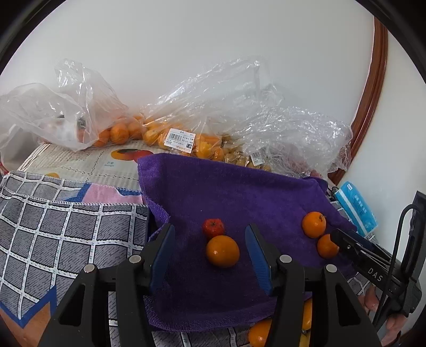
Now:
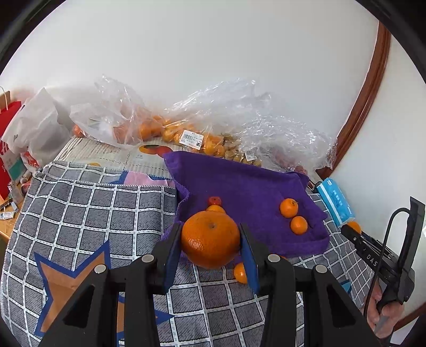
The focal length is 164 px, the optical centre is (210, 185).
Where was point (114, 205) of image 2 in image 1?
[66, 234]
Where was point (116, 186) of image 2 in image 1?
[71, 205]
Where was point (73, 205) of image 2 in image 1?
[22, 229]
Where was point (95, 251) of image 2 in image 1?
[40, 299]
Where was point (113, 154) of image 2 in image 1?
[77, 162]
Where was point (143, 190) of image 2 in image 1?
[106, 210]
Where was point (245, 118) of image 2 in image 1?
[248, 112]
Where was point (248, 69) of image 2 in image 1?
[247, 55]
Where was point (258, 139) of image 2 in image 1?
[266, 137]
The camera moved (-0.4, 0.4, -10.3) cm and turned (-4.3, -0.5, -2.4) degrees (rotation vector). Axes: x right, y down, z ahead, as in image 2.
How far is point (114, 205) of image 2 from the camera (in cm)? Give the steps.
Same point in image 1: (66, 234)
Lens distortion: too large to triangulate
Depth ≈ 22.5 cm
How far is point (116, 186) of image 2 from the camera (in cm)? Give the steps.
Same point in image 1: (71, 205)
Lens distortion: too large to triangulate
Depth ≈ 25.0 cm
